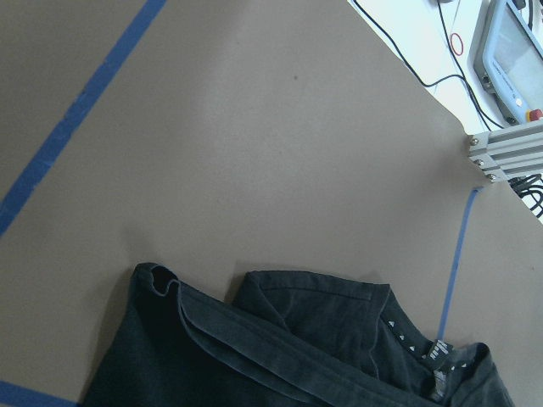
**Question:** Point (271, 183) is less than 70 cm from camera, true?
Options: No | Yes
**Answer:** Yes

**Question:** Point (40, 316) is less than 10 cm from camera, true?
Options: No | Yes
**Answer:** No

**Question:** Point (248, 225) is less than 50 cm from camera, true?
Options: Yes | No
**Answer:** Yes

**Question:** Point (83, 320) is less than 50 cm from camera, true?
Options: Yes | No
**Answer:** Yes

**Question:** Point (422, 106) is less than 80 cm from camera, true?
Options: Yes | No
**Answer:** Yes

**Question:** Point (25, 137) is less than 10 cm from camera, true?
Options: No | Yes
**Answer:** No

